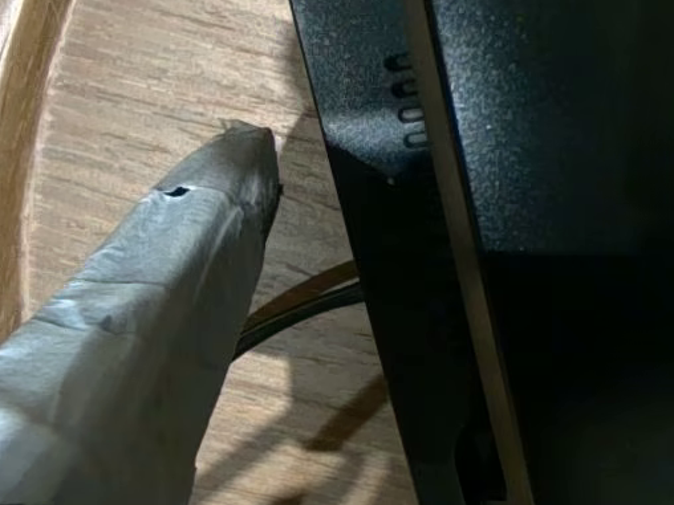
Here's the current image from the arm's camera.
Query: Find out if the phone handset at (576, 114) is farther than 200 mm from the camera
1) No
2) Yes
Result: 1
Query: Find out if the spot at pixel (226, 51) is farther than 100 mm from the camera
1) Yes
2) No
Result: 1
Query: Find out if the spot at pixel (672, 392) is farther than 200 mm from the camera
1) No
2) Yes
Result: 1
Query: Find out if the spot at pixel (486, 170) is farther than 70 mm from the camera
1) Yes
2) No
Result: 1
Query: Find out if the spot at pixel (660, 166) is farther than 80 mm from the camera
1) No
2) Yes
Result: 2
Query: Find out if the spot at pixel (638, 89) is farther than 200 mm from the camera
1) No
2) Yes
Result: 1
